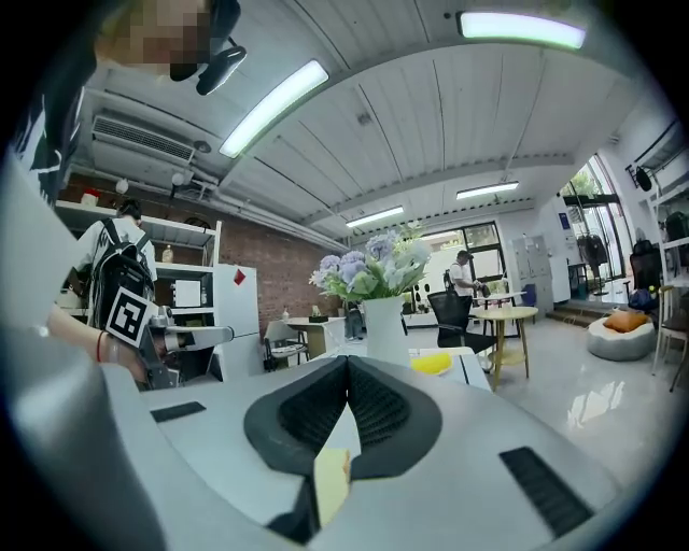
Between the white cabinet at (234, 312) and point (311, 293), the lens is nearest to the white cabinet at (234, 312).
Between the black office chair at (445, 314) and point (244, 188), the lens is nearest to the black office chair at (445, 314).
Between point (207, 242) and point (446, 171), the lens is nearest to point (207, 242).
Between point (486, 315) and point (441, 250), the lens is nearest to point (486, 315).
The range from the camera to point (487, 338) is 1.38 metres.
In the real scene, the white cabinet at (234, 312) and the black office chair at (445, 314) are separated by 2.43 metres, point to point.
